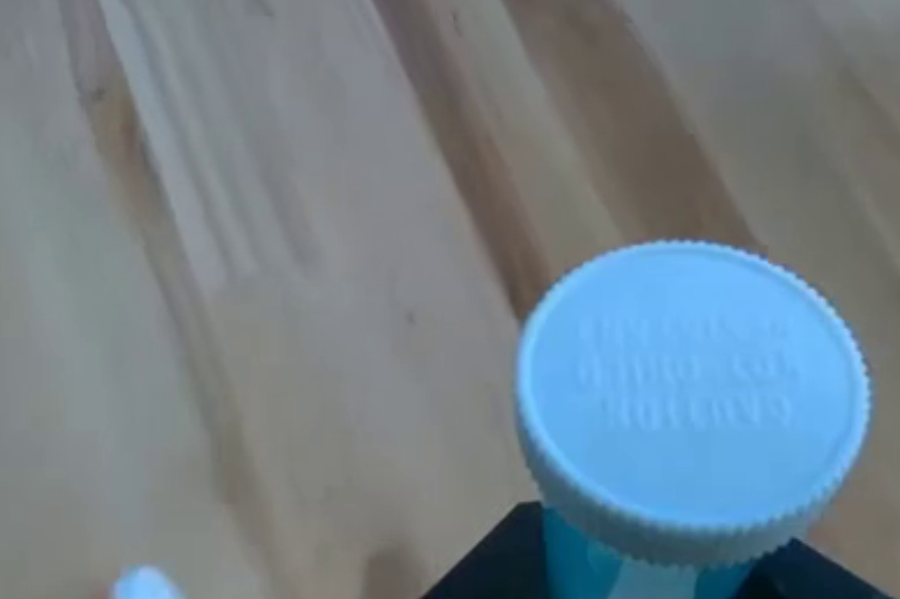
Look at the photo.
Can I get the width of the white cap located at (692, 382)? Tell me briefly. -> The physical width of the white cap located at (692, 382) comes out to 1.0 inches.
